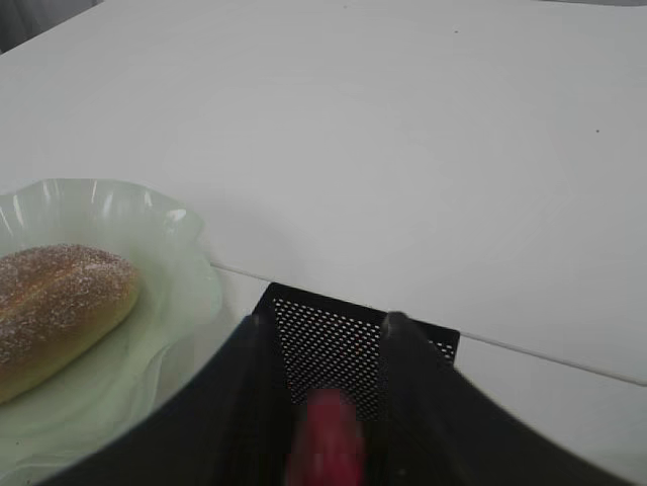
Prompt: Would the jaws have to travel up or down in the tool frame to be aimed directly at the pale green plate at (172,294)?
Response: Down

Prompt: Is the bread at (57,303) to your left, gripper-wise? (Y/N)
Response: Y

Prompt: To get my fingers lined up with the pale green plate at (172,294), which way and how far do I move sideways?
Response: Left: 9.0 centimeters

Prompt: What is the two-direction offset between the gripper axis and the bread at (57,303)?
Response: Left: 13.7 centimeters, down: 7.5 centimeters

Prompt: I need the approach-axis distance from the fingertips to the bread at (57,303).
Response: 12.8 centimeters

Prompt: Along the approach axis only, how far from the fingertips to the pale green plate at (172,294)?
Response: 16.9 centimeters

